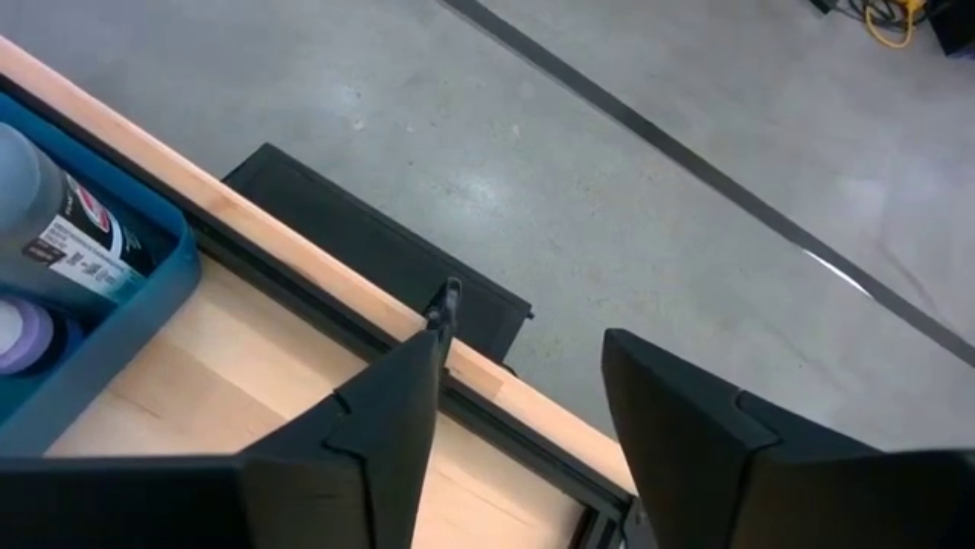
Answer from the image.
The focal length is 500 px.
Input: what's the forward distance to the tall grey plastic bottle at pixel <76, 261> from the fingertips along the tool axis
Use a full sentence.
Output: Ignoring sideways offset, the tall grey plastic bottle at pixel <76, 261> is ahead of the fingertips along the gripper's pointing direction by 3.6 in.
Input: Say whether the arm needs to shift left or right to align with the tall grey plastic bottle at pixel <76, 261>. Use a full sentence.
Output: With respect to the fingers, the tall grey plastic bottle at pixel <76, 261> is located on the left.
